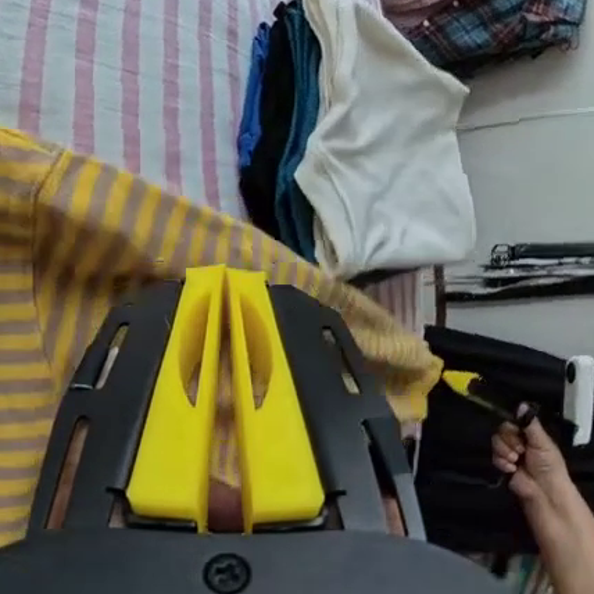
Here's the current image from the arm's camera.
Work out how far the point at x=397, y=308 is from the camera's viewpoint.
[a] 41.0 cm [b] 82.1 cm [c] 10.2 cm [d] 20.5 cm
[a] 41.0 cm

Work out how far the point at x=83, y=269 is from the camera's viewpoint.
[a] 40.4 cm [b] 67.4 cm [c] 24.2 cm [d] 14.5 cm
[d] 14.5 cm

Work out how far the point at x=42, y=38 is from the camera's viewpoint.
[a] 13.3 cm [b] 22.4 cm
[a] 13.3 cm

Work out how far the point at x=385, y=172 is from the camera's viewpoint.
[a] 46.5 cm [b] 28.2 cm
[b] 28.2 cm

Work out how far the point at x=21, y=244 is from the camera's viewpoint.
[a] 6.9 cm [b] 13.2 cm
[b] 13.2 cm

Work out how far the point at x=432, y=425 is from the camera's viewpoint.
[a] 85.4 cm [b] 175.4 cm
[a] 85.4 cm

